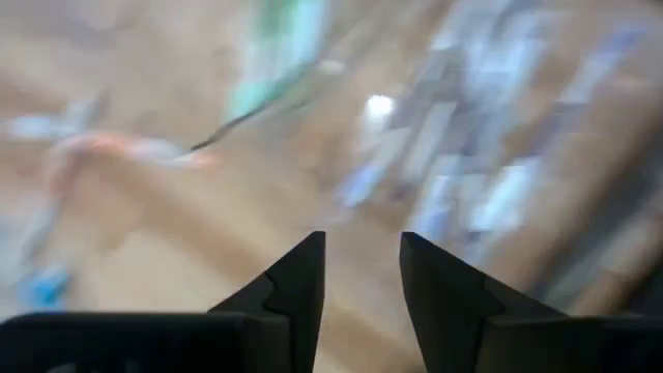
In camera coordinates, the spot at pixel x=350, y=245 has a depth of 26.9 cm.
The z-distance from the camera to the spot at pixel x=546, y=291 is 24.7 cm.
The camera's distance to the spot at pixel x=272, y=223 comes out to 27.7 cm.
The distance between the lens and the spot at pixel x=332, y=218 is 27.0 cm.
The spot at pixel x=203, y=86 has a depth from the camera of 28.0 cm.
